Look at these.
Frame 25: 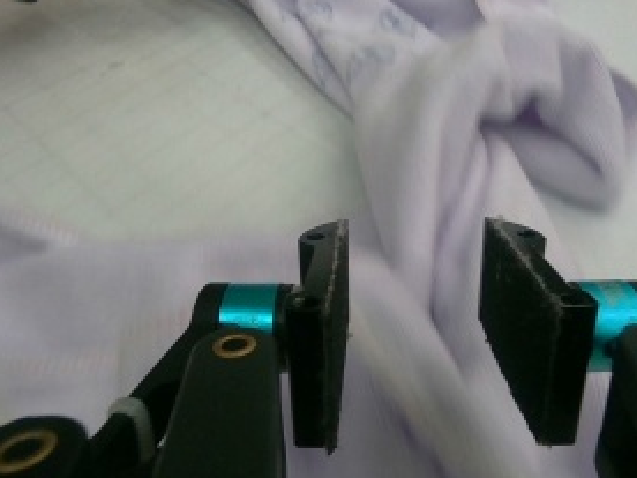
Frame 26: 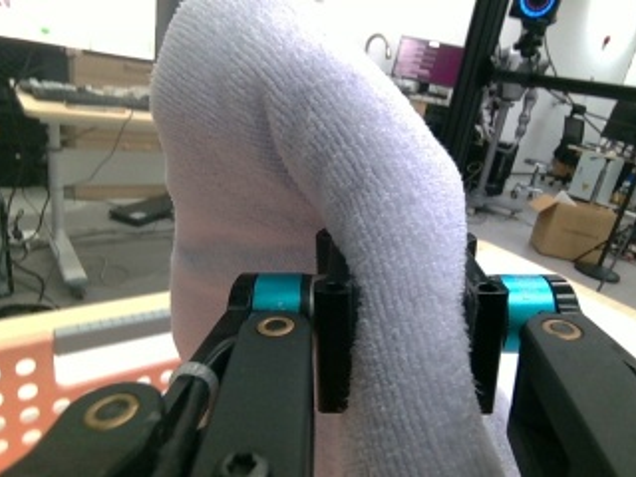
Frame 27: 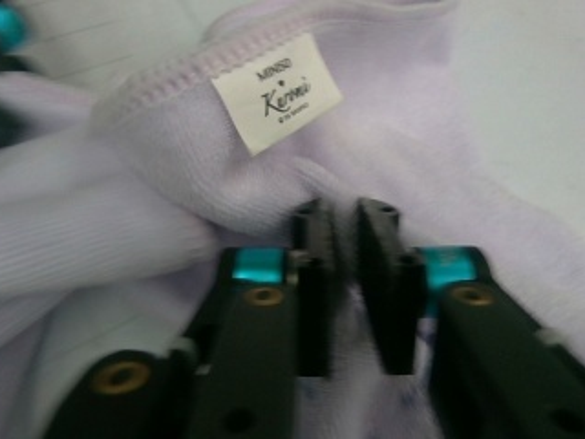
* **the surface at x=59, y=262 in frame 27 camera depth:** 9.1 cm
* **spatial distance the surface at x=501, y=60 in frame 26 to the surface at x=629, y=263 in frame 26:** 233.4 cm
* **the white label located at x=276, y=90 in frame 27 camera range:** 12.6 cm
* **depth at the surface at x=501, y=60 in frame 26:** 138.8 cm
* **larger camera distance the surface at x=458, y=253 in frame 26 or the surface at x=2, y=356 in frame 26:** The surface at x=2, y=356 in frame 26
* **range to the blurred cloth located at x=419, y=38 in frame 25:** 29.0 cm
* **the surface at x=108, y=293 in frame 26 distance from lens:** 159.9 cm
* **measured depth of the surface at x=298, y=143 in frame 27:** 13.4 cm
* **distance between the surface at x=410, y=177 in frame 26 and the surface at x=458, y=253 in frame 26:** 1.8 cm
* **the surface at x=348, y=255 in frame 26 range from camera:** 8.4 cm
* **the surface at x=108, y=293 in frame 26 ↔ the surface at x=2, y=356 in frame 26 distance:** 147.9 cm
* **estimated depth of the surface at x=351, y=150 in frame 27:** 14.1 cm
